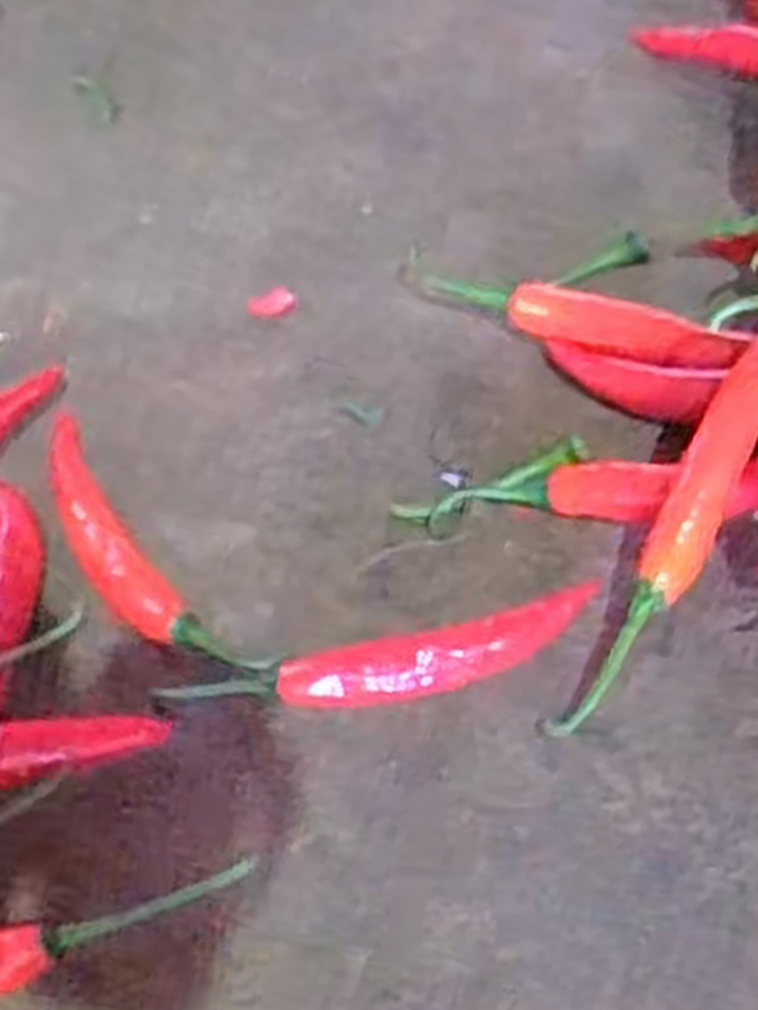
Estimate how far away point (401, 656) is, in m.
0.41
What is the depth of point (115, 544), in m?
0.45
